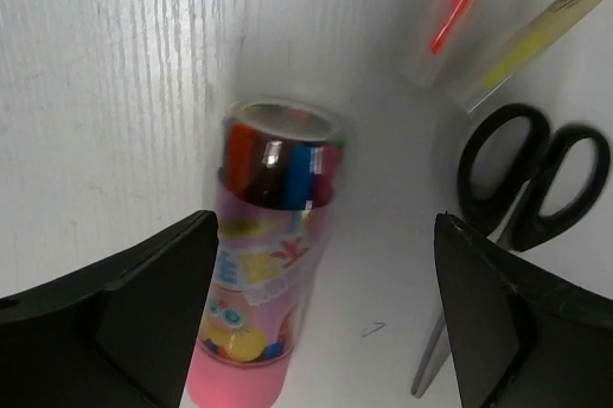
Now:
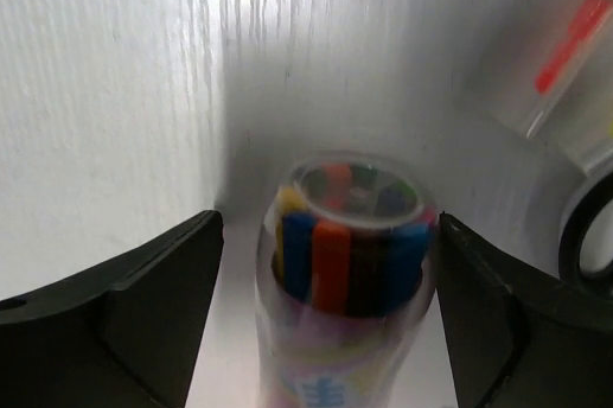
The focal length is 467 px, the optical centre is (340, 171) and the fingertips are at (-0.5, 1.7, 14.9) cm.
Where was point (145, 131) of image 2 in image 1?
[123, 89]
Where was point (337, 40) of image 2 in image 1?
[281, 15]
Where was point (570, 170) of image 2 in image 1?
[459, 114]
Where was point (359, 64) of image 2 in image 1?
[298, 35]
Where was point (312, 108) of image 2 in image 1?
[262, 69]
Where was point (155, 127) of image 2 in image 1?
[133, 86]
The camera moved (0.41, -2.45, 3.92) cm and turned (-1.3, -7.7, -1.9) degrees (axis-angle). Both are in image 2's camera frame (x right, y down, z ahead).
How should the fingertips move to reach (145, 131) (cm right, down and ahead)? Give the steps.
Match in image 1: (123, 89)
Lens distortion: small
With the camera's turn undone = (123, 89) rotated by (1.3, 7.7, 1.9) degrees = (197, 77)
Shift in y = 77 - 131 = -54 px
Pixels from centre = 77 - 171 = -94 px
Depth = (focal length · move down - pixels from centre · move ahead) / shift = (467 · (-2.45) - (-94) · 3.92) / (-54) = (-1144.15 - (-368.48)) / (-54) = -775.67 / (-54) = 14.4 cm
Right of the camera = (x - centre x) · depth / focal length = (145 - 340) · 14.4 / 467 = -6.0 cm
Down from the camera = (y - centre y) · depth / focal length = (131 - 171) · 14.4 / 467 = -1.2 cm
Offset = (right, down, depth) - fingertips = (-6.0, -1.2, 14.4) - (-0.5, 1.7, 14.9) = (-5.5, -2.9, -0.5) cm
If I closed now, would that point be between the fingertips? no
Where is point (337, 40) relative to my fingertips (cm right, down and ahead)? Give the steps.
Match in image 1: (281, 15)
Lens distortion: small
With the camera's turn undone = (281, 15) rotated by (1.3, 7.7, 1.9) degrees = (349, 3)
Shift in y = 3 - 40 = -37 px
Pixels from centre = 3 - 171 = -168 px
Depth = (focal length · move down - pixels from centre · move ahead) / shift = (467 · (-2.45) - (-168) · 3.92) / (-37) = (-1144.15 - (-658.56)) / (-37) = -485.59 / (-37) = 13.1 cm
Right of the camera = (x - centre x) · depth / focal length = (337 - 340) · 13.1 / 467 = -0.1 cm
Down from the camera = (y - centre y) · depth / focal length = (40 - 171) · 13.1 / 467 = -3.7 cm
Offset = (right, down, depth) - fingertips = (-0.1, -3.7, 13.1) - (-0.5, 1.7, 14.9) = (0.4, -5.4, -1.8) cm
If I closed now, would that point be between the fingertips? no
